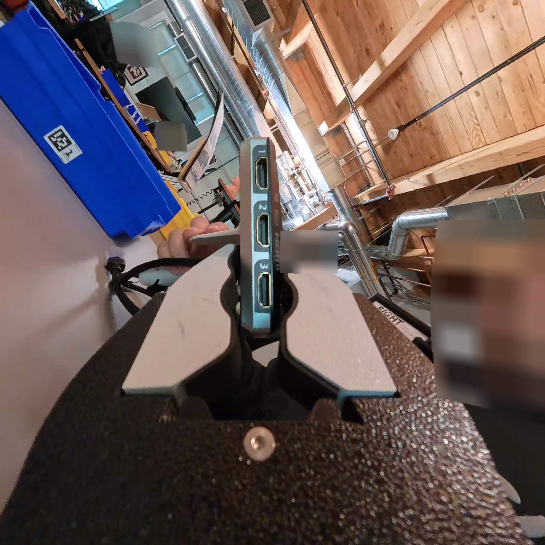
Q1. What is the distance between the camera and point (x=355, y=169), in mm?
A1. 4276 mm

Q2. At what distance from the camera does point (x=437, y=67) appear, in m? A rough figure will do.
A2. 2.46 m

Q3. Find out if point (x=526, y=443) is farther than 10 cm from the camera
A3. yes

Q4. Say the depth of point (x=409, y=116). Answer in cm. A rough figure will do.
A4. 300 cm

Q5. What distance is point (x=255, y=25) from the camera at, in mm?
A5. 3148 mm

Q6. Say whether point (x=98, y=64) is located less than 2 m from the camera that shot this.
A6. no

